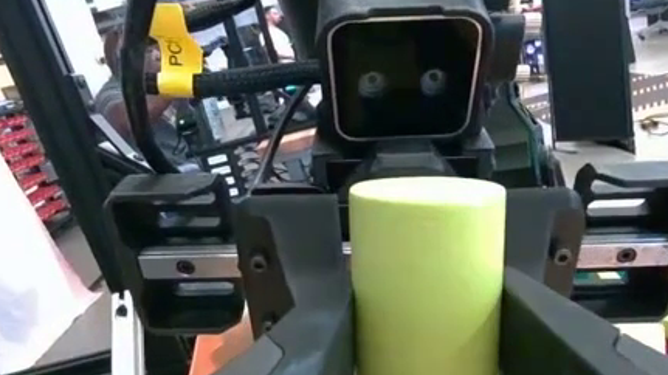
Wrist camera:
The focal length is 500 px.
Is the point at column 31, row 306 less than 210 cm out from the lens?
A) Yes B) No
B
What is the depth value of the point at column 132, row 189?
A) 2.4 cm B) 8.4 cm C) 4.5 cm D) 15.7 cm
D
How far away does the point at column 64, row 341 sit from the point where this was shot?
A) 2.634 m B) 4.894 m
A
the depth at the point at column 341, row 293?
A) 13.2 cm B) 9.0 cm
B
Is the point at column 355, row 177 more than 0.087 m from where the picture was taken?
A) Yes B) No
A
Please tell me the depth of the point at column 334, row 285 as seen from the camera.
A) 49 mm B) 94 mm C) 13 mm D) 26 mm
B
